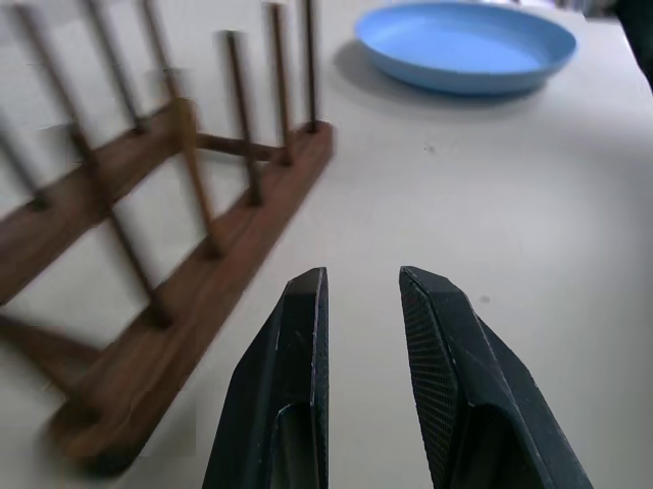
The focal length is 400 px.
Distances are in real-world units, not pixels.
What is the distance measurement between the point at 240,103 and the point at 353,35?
304 millimetres

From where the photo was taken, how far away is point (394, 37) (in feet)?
1.324

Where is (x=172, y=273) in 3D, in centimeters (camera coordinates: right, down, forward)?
(-6.2, 1.1, 16.3)

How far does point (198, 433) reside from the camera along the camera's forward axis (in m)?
0.138

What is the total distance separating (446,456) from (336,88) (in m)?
0.311

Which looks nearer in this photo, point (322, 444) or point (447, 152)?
point (322, 444)

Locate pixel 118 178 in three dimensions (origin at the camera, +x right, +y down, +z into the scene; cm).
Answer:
(-11.3, -3.7, 21.7)

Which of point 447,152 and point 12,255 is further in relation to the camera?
point 447,152

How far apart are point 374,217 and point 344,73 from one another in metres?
0.188

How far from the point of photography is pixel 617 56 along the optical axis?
386 millimetres

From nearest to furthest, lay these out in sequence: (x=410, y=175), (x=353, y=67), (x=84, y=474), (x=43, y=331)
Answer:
(x=84, y=474) < (x=43, y=331) < (x=410, y=175) < (x=353, y=67)

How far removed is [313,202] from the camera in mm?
228

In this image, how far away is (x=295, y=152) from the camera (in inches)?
9.25

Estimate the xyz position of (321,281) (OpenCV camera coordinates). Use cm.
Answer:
(-0.1, 0.8, 8.6)

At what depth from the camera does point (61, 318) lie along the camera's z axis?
16.9 centimetres

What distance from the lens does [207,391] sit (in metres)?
0.148

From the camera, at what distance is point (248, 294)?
0.181m

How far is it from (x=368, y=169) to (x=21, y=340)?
0.649ft

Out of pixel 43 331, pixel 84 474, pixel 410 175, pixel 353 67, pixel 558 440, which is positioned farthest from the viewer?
pixel 353 67

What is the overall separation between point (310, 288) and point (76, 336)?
0.131 metres

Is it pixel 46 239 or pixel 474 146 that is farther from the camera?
pixel 474 146

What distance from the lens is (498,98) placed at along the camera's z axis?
0.323m

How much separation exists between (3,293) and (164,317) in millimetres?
86
